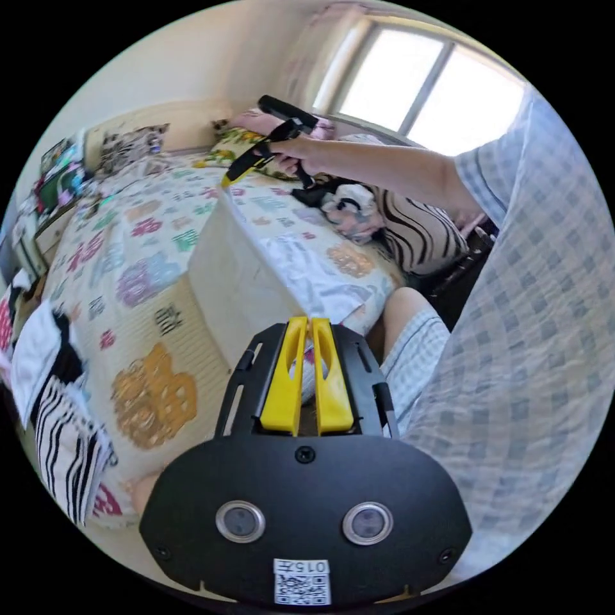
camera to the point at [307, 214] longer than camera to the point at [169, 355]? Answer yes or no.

Yes

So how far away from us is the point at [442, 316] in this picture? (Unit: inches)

From where the picture was taken, the point at [442, 316] is about 27.0in away.

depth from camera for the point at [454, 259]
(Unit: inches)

Along the camera's viewing axis, the point at [454, 259] is 25.5in out.

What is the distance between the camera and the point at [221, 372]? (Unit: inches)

Judging by eye, the point at [221, 372] is 14.0in from the camera.

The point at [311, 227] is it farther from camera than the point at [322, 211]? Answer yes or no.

No

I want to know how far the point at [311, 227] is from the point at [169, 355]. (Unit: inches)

The point at [311, 227] and the point at [169, 355] sit about 29.6in from each other.

